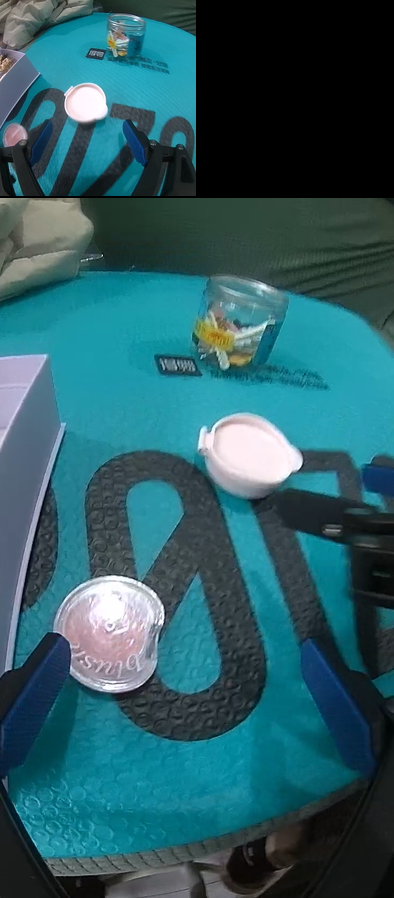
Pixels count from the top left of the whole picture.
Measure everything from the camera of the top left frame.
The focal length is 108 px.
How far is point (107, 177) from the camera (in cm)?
10.4
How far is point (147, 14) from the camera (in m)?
0.333
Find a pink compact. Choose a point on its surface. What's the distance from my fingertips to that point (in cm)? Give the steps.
Where the fingertips would meet: pixel (88, 120), depth ≈ 12.9 cm
Pink compact: pixel (86, 102), depth ≈ 14.7 cm
Ahead = object depth - fingertip depth = 14.7 - 12.9 = 1.8 cm
Right of the fingertips ≈ -0.3 cm
Down from the fingertips ≈ -2.1 cm
Total distance = √(ahead² + right² + down²) = √(1.8² + (-0.3)² + (-2.1)²) = 2.8 cm
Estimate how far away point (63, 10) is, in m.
0.337
